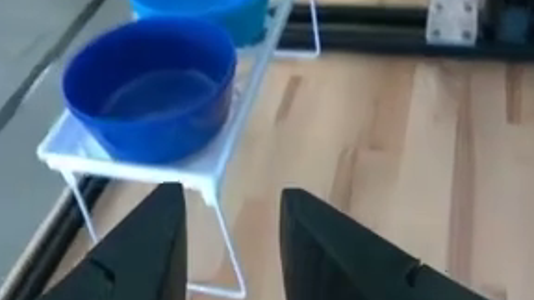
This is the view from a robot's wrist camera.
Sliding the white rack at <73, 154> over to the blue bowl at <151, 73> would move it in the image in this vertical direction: up.
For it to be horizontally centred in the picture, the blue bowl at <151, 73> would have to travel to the right.
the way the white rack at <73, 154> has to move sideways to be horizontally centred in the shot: right.
